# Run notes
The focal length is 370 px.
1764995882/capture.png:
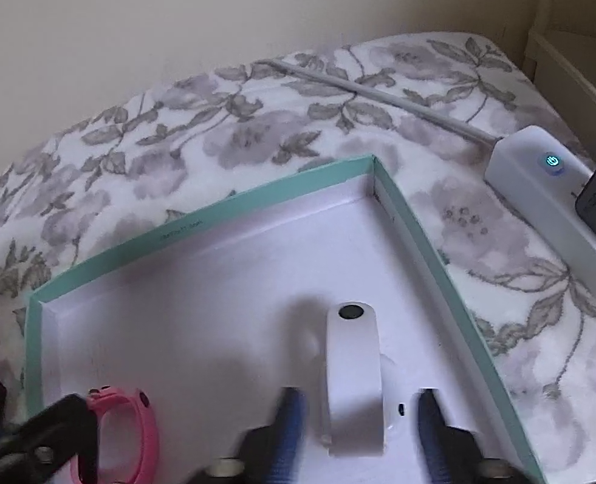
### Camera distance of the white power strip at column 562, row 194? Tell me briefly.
Estimated at 0.169 metres.

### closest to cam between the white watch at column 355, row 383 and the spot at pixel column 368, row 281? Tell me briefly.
The white watch at column 355, row 383.

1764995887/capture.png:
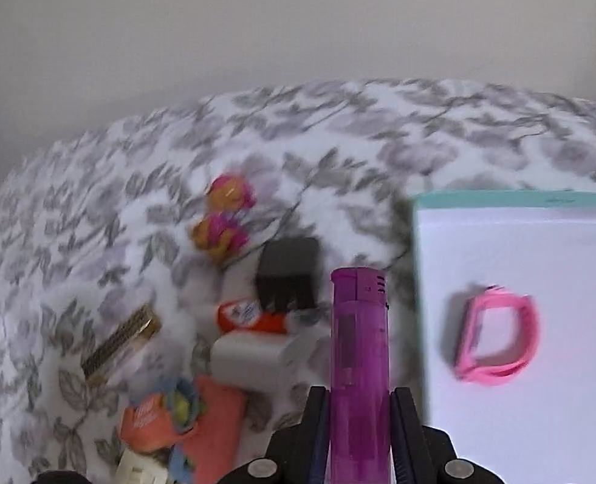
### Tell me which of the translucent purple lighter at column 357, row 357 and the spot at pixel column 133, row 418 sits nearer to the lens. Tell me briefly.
The translucent purple lighter at column 357, row 357 is nearer.

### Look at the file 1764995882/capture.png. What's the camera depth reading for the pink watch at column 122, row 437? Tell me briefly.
Roughly 0.162 metres.

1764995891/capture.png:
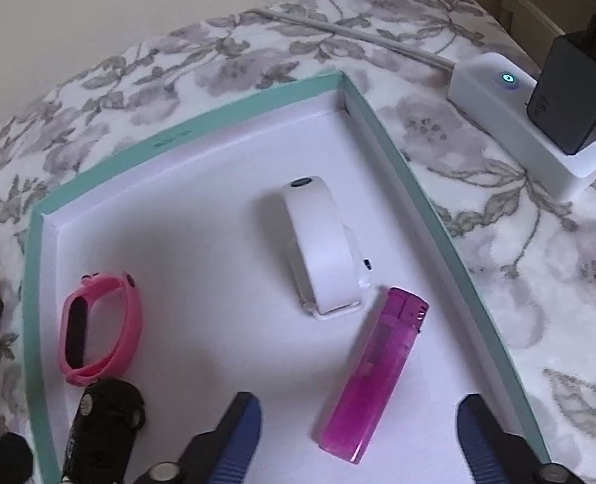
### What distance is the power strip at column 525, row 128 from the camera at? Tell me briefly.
Roughly 0.185 metres.

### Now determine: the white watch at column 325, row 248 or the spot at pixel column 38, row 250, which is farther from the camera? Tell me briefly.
I think the spot at pixel column 38, row 250.

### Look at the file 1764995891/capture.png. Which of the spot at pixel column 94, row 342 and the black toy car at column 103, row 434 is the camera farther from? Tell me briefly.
It's the spot at pixel column 94, row 342.

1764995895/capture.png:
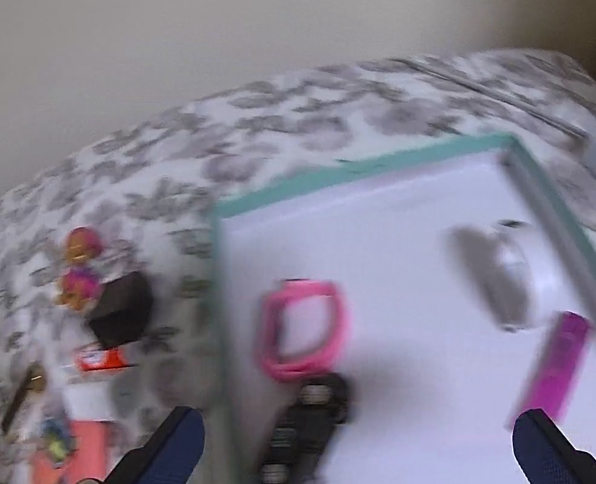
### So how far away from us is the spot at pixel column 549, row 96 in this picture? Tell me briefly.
That's 0.303 metres.

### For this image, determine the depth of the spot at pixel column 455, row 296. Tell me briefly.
About 0.207 metres.

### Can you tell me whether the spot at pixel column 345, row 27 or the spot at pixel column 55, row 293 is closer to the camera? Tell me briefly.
The spot at pixel column 55, row 293 is nearer.

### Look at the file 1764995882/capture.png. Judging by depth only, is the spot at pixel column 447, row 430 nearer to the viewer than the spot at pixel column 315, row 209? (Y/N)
Y

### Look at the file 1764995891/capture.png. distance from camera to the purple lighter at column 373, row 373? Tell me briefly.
That's 0.149 metres.

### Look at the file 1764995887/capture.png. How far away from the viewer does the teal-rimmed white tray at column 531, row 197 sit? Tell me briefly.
Roughly 0.231 metres from the viewpoint.

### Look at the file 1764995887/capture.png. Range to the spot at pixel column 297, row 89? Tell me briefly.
I'd say 0.442 metres.

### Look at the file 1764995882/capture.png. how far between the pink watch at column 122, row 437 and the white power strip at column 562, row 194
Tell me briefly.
I get 0.273 metres.

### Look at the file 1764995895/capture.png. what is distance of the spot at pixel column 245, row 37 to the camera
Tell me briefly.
Roughly 0.389 metres from the viewpoint.

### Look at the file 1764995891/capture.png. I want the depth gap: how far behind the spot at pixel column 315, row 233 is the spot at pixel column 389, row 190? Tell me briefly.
The gap is 0.056 metres.

